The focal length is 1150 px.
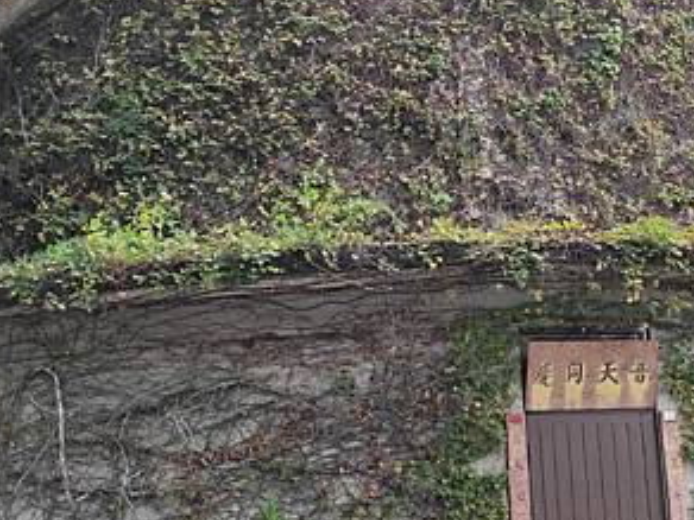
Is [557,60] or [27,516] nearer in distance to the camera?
[27,516]

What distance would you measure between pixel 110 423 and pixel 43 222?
2.36 m

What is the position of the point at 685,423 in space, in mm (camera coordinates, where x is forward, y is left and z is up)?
(7635, -2298, -1117)

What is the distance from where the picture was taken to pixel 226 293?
7.35 m

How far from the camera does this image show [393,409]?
7.43m

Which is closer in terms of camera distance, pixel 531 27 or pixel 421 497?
pixel 421 497

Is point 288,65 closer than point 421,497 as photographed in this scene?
No

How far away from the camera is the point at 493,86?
9135mm

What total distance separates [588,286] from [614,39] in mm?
3071

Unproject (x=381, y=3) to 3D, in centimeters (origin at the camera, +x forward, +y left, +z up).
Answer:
(939, -28, 211)

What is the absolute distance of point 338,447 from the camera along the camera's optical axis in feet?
24.2

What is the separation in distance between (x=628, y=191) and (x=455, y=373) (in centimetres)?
265

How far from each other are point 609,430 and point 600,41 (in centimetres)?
359

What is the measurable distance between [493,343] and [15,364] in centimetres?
321

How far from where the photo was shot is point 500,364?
7478 mm

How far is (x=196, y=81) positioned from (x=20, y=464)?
3264 mm

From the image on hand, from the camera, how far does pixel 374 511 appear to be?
7292mm

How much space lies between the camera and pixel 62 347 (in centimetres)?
785

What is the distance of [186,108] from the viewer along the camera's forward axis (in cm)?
921

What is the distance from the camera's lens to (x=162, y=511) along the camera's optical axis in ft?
24.3

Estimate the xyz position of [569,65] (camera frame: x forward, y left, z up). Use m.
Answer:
(9.36, -1.84, 1.62)
